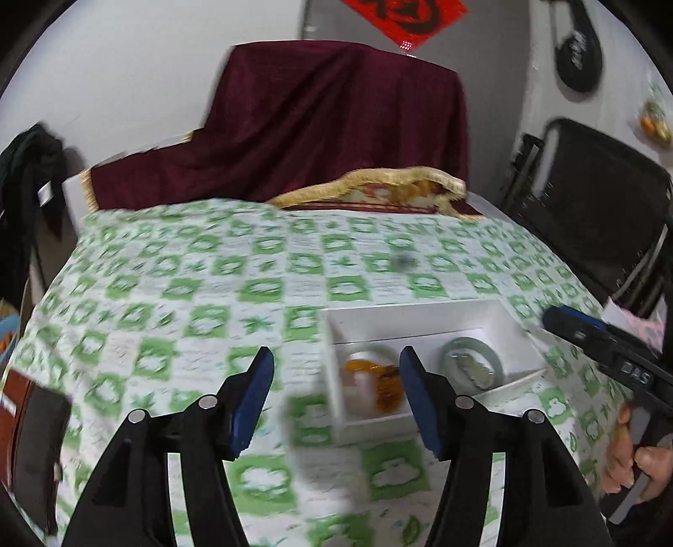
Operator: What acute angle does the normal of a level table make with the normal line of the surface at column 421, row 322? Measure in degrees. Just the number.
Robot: 86
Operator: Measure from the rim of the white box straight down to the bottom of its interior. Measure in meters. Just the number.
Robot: 0.040
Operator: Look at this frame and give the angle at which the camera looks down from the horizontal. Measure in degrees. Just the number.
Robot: 37
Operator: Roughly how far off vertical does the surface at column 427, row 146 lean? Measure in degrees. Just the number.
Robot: 3
